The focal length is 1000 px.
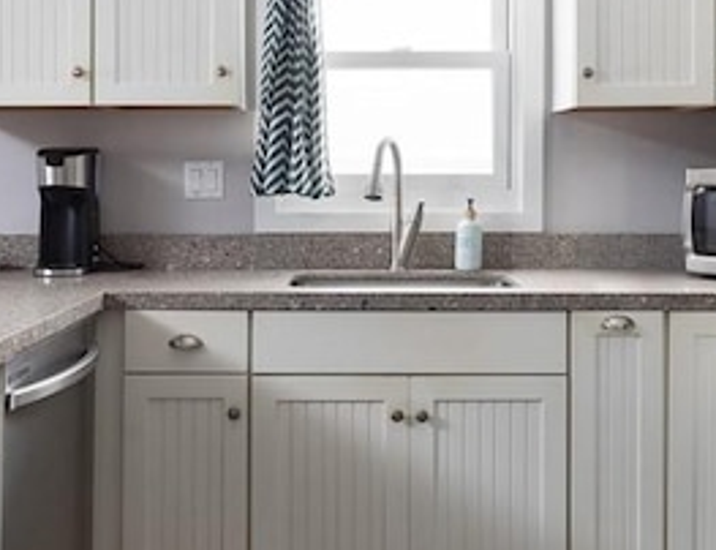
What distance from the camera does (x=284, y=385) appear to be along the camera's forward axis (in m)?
2.36

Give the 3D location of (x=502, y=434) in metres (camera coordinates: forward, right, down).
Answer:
(2.40, 0.33, 0.37)

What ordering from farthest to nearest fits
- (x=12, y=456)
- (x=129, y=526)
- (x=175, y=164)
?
1. (x=175, y=164)
2. (x=129, y=526)
3. (x=12, y=456)

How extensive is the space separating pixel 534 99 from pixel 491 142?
0.59 feet

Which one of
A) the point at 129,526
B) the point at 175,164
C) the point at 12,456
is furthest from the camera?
the point at 175,164

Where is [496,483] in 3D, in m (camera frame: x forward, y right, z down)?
(2.41, 0.32, 0.48)

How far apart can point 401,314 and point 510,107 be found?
2.92 ft

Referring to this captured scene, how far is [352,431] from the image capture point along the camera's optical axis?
238cm

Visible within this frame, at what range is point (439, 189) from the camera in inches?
116

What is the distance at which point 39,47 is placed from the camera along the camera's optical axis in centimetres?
255

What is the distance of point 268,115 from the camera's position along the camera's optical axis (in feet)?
8.97

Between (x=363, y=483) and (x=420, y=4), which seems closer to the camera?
(x=363, y=483)

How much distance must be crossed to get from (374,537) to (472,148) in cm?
118

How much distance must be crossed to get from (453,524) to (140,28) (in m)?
1.47

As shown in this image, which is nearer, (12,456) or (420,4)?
(12,456)

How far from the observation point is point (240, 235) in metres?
2.90

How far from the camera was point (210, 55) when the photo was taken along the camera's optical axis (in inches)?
101

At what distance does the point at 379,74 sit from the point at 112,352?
1.17 m

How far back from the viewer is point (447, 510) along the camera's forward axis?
2402 mm

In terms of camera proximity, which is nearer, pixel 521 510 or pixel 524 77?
pixel 521 510

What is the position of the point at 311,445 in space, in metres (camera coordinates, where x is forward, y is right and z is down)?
(2.38, -0.11, 0.39)

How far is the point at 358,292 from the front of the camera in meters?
2.35

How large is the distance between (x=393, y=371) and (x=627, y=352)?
0.55 metres
